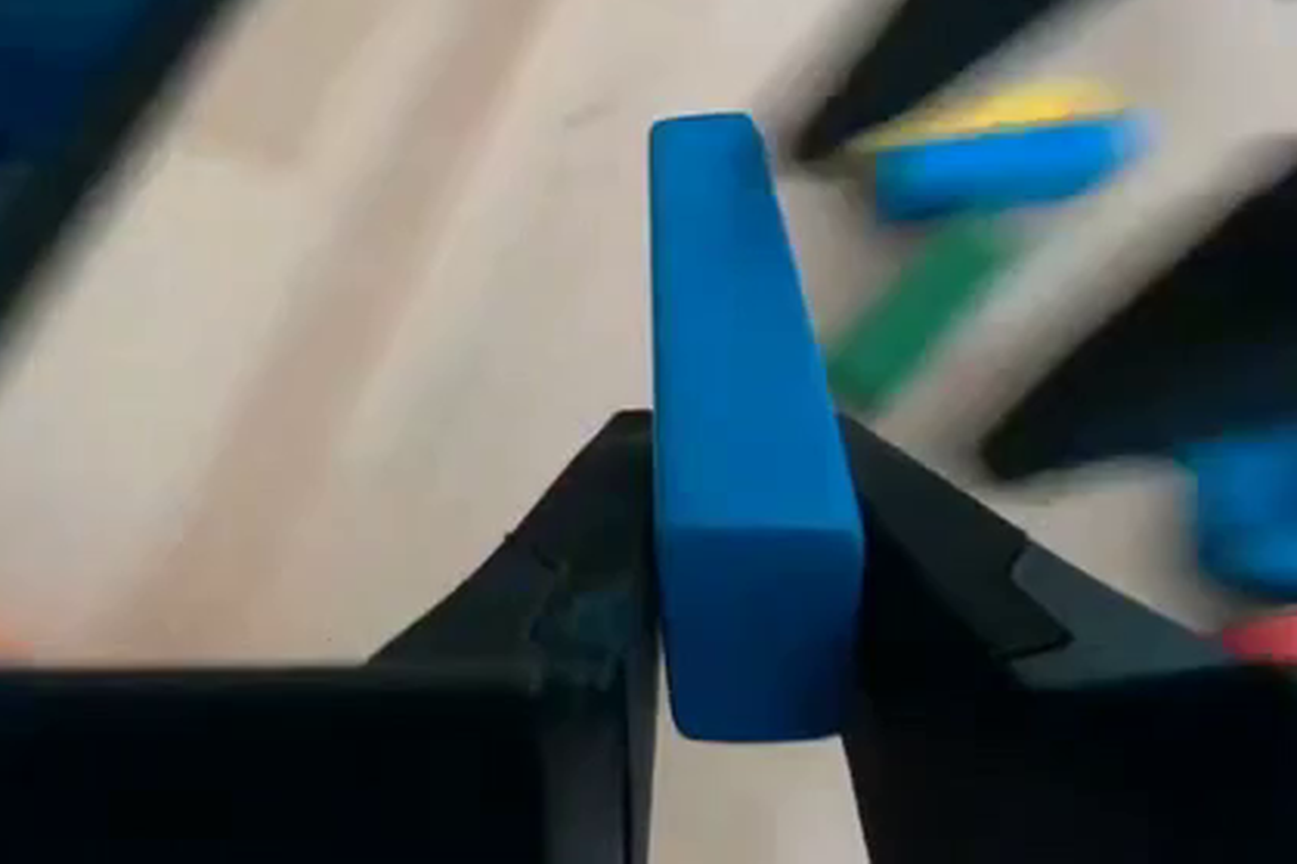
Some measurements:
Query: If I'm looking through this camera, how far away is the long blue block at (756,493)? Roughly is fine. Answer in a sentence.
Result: From the viewpoint of this photo, the long blue block at (756,493) is 7 centimeters away.
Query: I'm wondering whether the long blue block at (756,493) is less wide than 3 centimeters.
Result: yes
